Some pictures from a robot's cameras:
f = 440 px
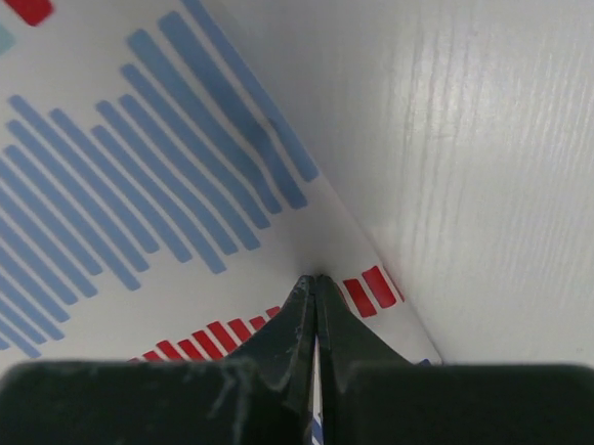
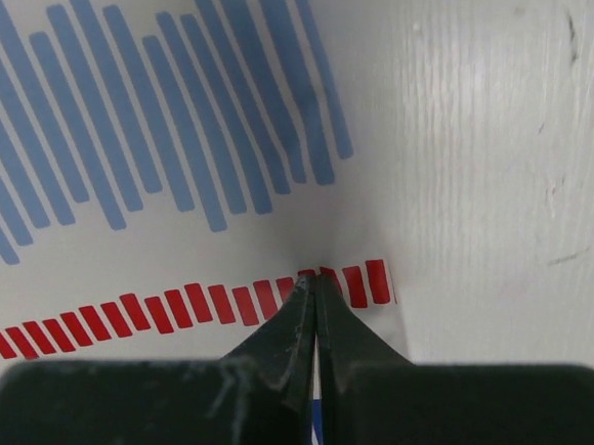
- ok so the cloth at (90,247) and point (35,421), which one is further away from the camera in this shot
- The more distant is the cloth at (90,247).
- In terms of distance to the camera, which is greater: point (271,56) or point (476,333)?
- Point (476,333).
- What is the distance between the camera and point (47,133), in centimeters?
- 13.7 centimeters.
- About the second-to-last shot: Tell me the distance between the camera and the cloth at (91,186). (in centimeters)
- Depth: 14.1 centimeters.
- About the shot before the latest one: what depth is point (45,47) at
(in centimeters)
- Looks like 12.2 centimeters.
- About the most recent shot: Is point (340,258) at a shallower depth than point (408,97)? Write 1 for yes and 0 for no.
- 0
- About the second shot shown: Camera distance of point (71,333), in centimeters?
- Roughly 16.8 centimeters from the viewpoint.
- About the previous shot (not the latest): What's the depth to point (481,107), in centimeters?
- Roughly 12.3 centimeters.
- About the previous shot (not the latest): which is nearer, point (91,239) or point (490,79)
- Pretty sure it's point (490,79).
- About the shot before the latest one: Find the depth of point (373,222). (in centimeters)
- That's 14.2 centimeters.
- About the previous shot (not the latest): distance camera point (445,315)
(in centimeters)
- The depth is 15.9 centimeters.
